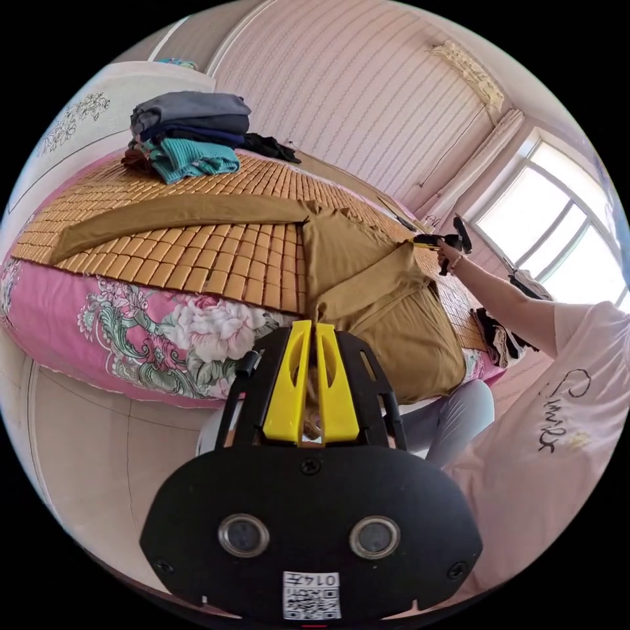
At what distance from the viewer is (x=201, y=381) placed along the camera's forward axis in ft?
0.61

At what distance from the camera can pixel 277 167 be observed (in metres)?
0.66

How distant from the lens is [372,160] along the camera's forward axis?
1572 millimetres

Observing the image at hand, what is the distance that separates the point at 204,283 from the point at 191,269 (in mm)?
35

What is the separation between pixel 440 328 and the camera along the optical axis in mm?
444

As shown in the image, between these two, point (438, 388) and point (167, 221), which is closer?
point (167, 221)

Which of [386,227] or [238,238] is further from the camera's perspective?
[386,227]

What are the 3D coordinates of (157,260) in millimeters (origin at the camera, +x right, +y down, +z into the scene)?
(-234, -90, 199)

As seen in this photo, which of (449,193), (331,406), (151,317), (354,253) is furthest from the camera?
(449,193)

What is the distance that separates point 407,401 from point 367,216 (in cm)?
77.2

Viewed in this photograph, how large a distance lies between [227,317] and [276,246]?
0.611 feet

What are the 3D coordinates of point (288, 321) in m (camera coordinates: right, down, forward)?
(-0.041, 0.000, 0.254)

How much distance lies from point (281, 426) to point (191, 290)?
0.712ft

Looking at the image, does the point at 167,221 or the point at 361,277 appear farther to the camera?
the point at 361,277

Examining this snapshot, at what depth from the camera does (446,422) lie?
45.1 centimetres

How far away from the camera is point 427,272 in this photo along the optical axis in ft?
2.33

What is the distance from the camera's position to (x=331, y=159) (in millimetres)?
1566

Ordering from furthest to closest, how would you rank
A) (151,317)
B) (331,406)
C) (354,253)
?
(354,253)
(151,317)
(331,406)

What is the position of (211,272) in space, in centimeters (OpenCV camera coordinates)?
(-15.0, -7.1, 23.1)

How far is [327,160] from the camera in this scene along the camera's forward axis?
1570 mm

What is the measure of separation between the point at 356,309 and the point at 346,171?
6.988 feet

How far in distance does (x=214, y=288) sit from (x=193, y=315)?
4.5 cm

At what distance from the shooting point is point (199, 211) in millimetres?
281
